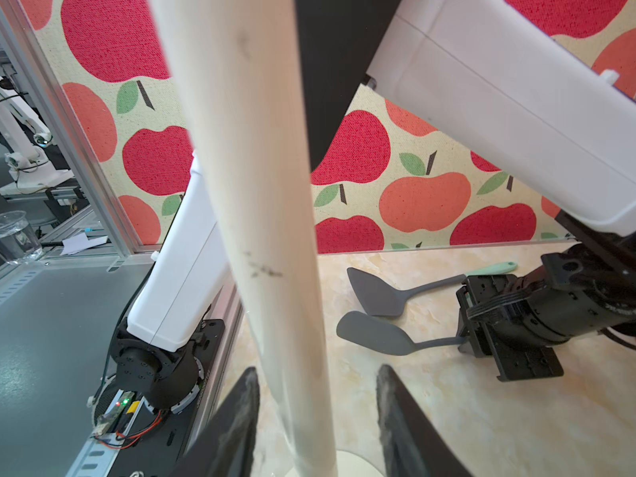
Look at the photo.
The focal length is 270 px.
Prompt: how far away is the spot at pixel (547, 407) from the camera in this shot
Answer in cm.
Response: 31

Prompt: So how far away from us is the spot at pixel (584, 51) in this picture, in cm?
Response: 42

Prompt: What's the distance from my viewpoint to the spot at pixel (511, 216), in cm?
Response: 59

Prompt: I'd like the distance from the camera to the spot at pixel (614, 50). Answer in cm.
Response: 42

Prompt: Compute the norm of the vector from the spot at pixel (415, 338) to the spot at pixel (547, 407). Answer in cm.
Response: 15

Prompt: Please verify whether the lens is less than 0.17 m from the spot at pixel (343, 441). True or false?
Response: false

